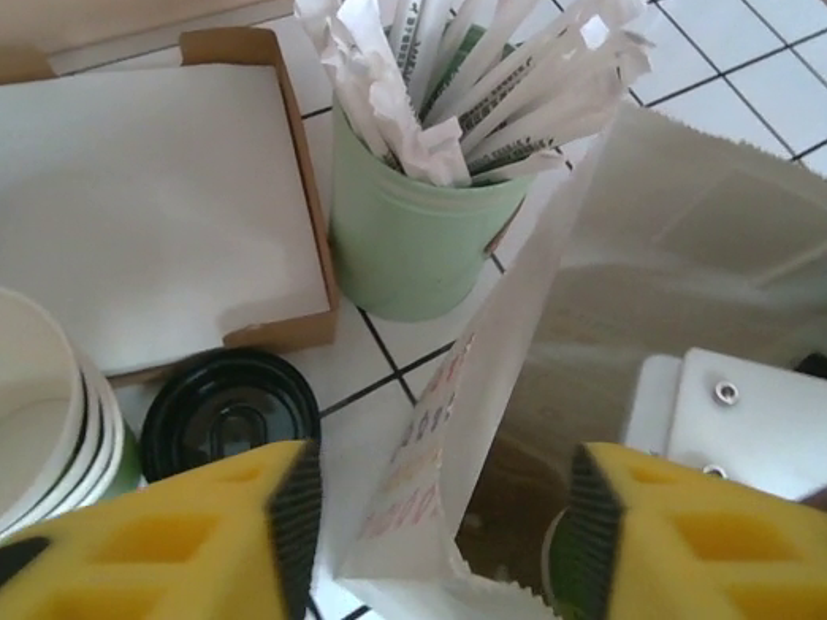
To give the pale green cup more sideways clearance from the black lid, which way should the pale green cup be slid in the image, right or left? right
With x set to the pale green cup's center column, would img[:, x:] contain the black lid's center? no
